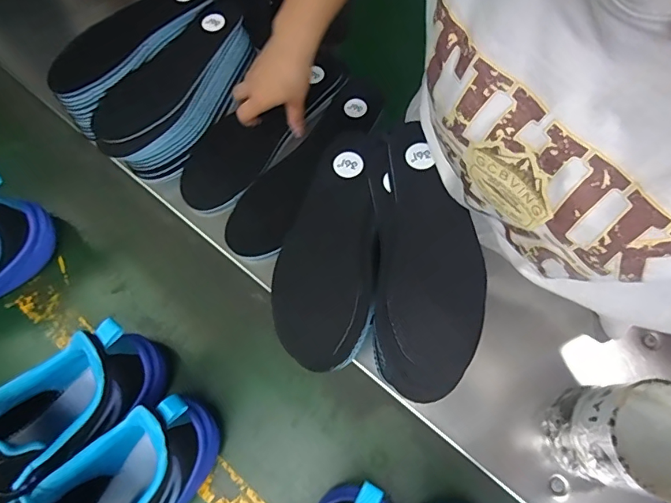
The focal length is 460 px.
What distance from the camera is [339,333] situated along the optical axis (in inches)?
15.13

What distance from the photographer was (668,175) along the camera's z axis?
19.9 cm

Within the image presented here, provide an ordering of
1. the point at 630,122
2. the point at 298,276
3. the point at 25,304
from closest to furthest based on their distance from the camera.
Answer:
the point at 630,122
the point at 298,276
the point at 25,304

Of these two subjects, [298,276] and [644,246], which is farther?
[298,276]

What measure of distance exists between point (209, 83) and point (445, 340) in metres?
0.410

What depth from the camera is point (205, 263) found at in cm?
53.1

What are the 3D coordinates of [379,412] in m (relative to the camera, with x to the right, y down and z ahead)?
(0.045, 0.164, 0.468)

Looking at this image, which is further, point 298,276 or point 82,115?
point 82,115

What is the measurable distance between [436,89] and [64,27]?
52.86 inches

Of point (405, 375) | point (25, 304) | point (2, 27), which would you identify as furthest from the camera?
point (2, 27)

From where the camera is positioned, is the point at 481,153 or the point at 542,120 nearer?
the point at 542,120

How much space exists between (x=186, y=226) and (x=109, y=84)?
0.612ft

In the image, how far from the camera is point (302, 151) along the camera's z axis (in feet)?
1.811

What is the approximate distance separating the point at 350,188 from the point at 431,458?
0.274 metres

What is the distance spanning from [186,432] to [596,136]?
1.303 ft

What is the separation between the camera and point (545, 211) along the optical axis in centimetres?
25.6

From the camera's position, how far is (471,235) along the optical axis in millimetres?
380

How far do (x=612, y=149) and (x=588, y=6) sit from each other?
6.4cm

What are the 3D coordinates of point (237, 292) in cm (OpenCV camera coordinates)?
(-11.0, 4.6, 51.8)

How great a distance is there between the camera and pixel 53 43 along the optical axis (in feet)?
4.061

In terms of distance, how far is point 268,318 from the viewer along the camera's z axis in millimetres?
512

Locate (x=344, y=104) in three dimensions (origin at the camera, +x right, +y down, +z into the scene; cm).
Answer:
(1.1, -18.1, 56.7)

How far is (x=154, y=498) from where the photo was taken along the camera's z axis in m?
0.376
